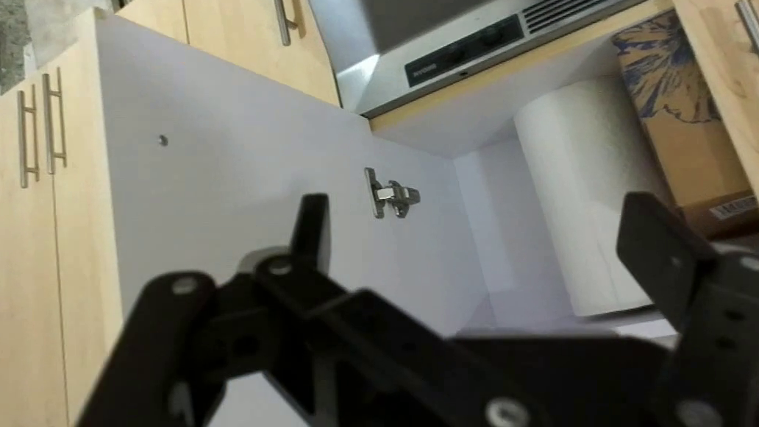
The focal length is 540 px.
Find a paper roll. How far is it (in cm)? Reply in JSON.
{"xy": [588, 153], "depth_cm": 67.3}
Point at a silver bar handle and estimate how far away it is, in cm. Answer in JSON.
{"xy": [54, 153], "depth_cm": 98.4}
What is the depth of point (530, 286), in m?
0.844
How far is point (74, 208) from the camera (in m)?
0.953
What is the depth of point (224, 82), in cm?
45.2
